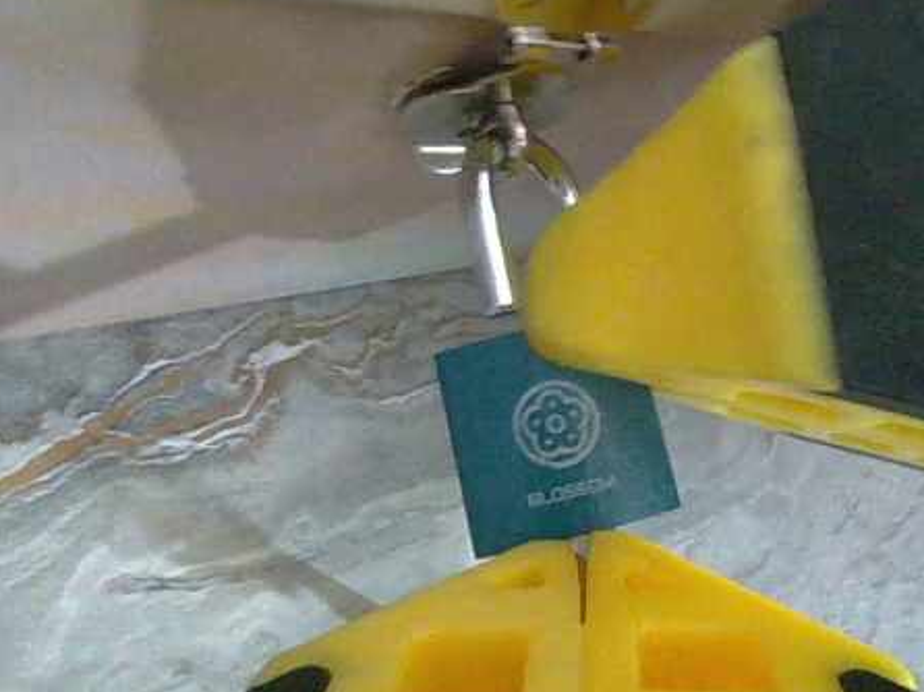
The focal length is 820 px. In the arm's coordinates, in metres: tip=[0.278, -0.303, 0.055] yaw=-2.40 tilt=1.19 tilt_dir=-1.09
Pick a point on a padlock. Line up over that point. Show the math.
Padlock: at (494, 139)
Spot straight below the gripper: (583, 586)
Gap right in the picture ≈ -0.026 m
Gap up in the picture ≈ 0.039 m
Picture right, in the arm's axes = (cos(yaw), sin(yaw)) = (cos(-2.40), sin(-2.40)) = (-0.737, -0.675)
Picture up, in the arm's axes = (-sin(yaw), cos(yaw)) = (0.675, -0.737)
Move = gap right × picture right + gap up × picture up = -0.026 × (-0.737, -0.675) + 0.039 × (0.675, -0.737) = (0.045, -0.011) m
Goal = tip + move = (0.278, -0.303) + (0.045, -0.011) = (0.323, -0.314) m
Distance to move = √(0.045² + (-0.011)²) = 0.046 m
Lined up before moving (within 0.02 m)? 0.046 ≥ 0.02, so no
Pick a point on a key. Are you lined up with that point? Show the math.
Key: at (554, 436)
Spot straight below the gripper: (583, 586)
Gap right in the picture ≈ -0.009 m
Gap up in the picture ≈ 0.014 m
Picture right, in the arm's axes = (cos(yaw), sin(yaw)) = (cos(-2.40), sin(-2.40)) = (-0.737, -0.675)
Picture up, in the arm's axes = (-sin(yaw), cos(yaw)) = (0.675, -0.737)
Move = gap right × picture right + gap up × picture up = -0.009 × (-0.737, -0.675) + 0.014 × (0.675, -0.737) = (0.016, -0.004) m
Goal = tip + move = (0.278, -0.303) + (0.016, -0.004) = (0.294, -0.307) m
Distance to move = √(0.016² + (-0.004)²) = 0.016 m
Lined up (within 0.02 m)? 0.016 < 0.02, so yes
